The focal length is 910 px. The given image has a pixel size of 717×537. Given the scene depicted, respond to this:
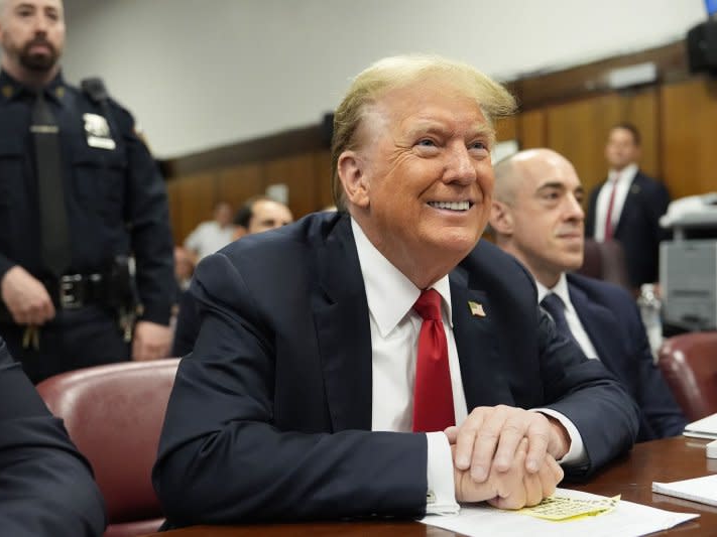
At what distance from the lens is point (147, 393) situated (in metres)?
1.87

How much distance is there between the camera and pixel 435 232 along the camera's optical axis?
158cm

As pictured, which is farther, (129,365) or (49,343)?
(49,343)

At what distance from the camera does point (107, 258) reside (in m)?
3.06

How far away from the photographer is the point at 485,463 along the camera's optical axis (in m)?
1.27

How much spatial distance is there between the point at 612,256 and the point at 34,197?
8.40 ft

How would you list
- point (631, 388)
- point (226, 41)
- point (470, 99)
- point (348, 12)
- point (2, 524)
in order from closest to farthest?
point (2, 524) → point (470, 99) → point (631, 388) → point (348, 12) → point (226, 41)

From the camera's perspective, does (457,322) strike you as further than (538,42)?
No

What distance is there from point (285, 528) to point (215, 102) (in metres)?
10.9

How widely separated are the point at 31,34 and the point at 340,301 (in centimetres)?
188

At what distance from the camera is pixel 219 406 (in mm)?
1382

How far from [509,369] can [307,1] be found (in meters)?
9.10

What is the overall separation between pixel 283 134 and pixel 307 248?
9312 millimetres

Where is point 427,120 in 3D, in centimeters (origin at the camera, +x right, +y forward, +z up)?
(12, 156, 25)

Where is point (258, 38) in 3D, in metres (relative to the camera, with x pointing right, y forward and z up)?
(-1.19, 10.90, 2.74)

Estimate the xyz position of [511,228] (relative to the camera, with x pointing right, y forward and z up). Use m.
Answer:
(0.53, 3.15, 0.14)

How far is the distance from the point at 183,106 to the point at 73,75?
247 centimetres

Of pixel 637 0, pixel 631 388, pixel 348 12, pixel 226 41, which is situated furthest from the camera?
pixel 226 41

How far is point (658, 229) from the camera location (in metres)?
7.28

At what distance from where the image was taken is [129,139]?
127 inches

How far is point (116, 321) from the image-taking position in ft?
10.1

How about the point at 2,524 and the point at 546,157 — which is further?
the point at 546,157

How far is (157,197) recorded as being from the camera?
128 inches
